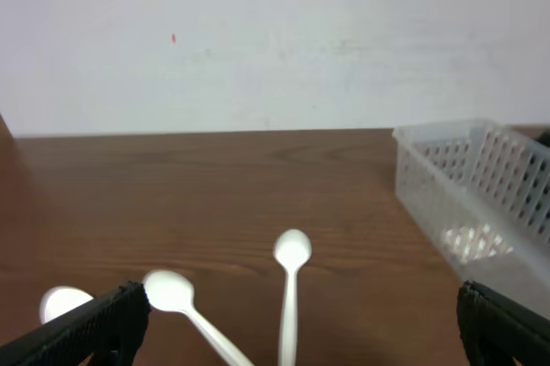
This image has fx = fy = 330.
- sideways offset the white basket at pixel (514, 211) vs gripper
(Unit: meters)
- right: 0.234 meters
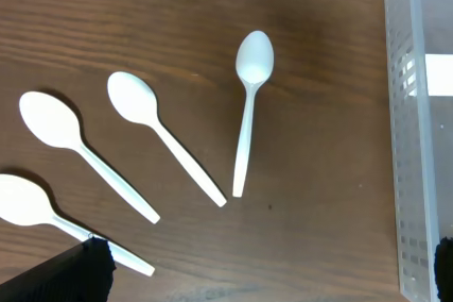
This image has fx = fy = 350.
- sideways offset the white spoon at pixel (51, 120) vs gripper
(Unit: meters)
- left: 0.204 meters
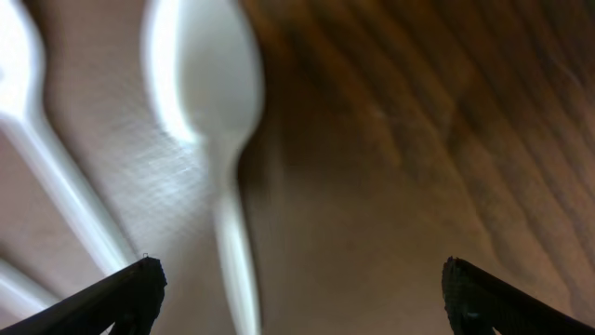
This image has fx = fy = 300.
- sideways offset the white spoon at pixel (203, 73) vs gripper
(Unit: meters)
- left: 0.033 meters
